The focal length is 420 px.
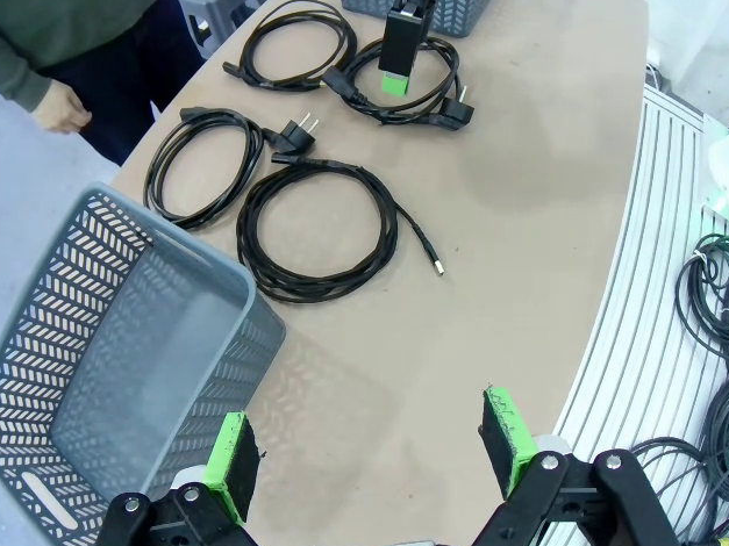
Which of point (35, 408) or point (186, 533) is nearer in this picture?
point (186, 533)

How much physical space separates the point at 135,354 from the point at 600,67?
704 mm

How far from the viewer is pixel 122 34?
2.051 feet

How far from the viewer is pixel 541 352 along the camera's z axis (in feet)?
1.244

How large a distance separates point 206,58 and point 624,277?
5.976ft

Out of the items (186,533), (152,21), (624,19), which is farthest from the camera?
(152,21)

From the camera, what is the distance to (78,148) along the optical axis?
1.598 m

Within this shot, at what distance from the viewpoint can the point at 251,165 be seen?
453mm

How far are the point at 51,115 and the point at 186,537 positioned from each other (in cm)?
81.0

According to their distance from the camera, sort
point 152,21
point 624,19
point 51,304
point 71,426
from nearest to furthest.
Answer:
point 51,304, point 71,426, point 624,19, point 152,21

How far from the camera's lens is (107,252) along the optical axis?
38.8 centimetres

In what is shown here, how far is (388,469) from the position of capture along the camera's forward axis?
35.6cm

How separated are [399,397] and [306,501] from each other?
0.437 ft

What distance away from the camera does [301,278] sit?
410 millimetres

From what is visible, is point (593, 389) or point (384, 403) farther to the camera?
point (593, 389)

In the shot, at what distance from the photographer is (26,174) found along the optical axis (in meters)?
1.593

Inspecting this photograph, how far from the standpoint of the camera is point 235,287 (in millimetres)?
369

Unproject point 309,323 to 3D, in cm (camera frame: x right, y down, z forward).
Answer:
(-5.3, 4.9, 40.5)

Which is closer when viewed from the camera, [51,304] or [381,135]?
[51,304]

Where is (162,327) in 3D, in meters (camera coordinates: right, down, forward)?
(-0.216, 0.057, 0.412)

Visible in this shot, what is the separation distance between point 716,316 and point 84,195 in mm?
857

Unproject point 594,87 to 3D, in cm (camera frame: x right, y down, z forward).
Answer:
(31.3, -25.4, 47.5)

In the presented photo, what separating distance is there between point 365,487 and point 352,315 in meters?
0.165
